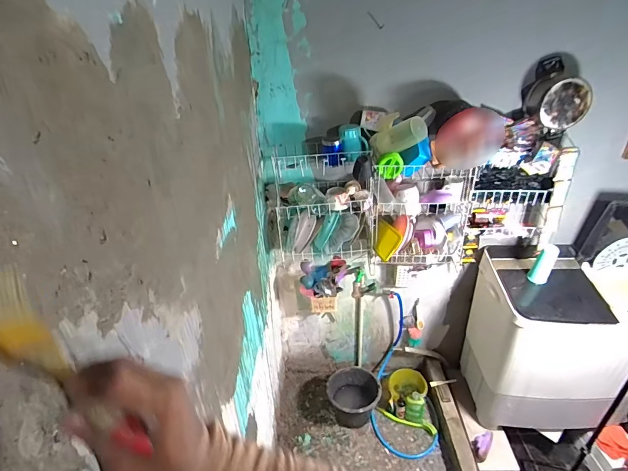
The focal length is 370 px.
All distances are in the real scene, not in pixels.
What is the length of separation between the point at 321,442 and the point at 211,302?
1.553 m

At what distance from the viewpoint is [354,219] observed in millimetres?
1604

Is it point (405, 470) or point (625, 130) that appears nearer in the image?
point (625, 130)

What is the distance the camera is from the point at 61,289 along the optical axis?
0.374m

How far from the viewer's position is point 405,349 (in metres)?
2.272

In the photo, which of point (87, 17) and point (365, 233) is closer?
point (87, 17)

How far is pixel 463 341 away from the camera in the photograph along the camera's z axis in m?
2.164

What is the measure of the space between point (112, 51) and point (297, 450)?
6.748 ft

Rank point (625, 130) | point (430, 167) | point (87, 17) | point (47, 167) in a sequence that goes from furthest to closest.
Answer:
point (625, 130) > point (430, 167) > point (87, 17) > point (47, 167)

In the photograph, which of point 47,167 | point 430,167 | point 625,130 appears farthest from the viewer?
point 625,130

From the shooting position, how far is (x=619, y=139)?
5.564 ft

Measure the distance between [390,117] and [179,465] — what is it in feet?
4.582

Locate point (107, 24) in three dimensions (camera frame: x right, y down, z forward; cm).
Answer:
(-25.6, -26.1, 47.0)

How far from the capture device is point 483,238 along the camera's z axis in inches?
68.28

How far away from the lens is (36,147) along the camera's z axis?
0.347 metres

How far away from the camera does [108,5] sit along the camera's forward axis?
47.6 centimetres

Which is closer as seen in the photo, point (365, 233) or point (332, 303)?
point (365, 233)

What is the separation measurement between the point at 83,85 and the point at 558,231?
1888mm

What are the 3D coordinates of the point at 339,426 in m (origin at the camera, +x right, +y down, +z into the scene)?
(0.152, 1.123, 2.159)

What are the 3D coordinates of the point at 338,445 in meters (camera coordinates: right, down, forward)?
(0.138, 1.172, 2.050)

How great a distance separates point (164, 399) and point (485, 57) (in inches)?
65.44

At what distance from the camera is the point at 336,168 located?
1.505m

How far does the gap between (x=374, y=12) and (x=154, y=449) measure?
1873 millimetres
